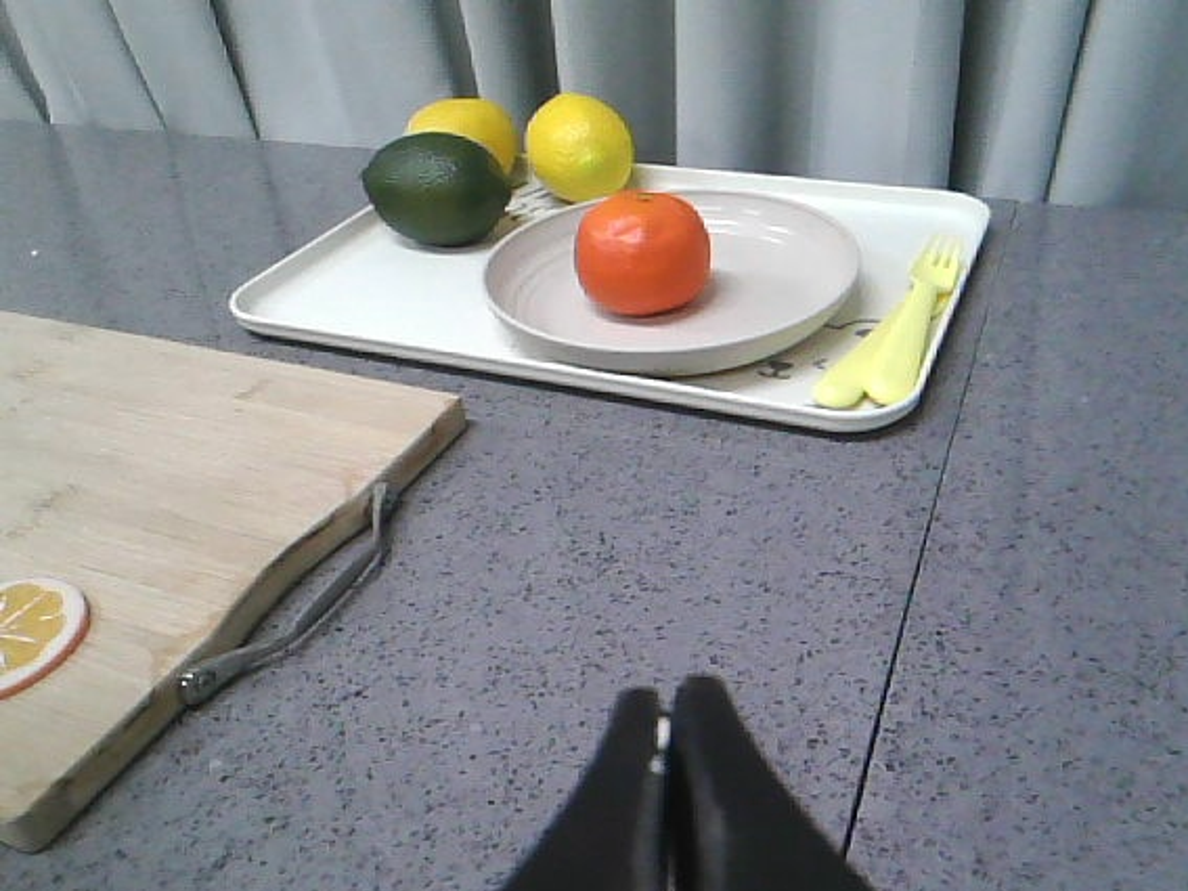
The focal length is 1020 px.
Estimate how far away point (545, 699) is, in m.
0.33
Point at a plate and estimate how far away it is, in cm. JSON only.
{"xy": [784, 261], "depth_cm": 58.4}
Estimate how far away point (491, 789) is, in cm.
30.6
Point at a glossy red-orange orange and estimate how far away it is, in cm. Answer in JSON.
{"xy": [640, 250], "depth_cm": 50.7}
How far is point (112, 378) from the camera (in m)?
0.51
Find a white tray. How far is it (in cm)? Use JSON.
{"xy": [369, 292], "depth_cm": 60.1}
